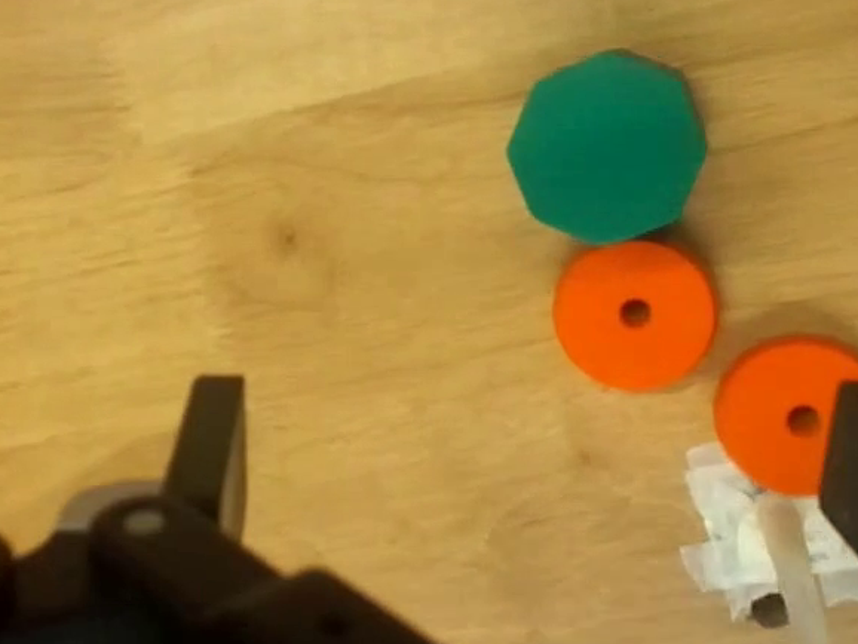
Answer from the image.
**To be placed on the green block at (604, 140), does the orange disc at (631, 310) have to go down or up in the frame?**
Up.

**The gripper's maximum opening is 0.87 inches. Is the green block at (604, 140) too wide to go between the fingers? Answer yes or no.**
Yes.

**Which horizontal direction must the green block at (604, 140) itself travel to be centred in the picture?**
Left.

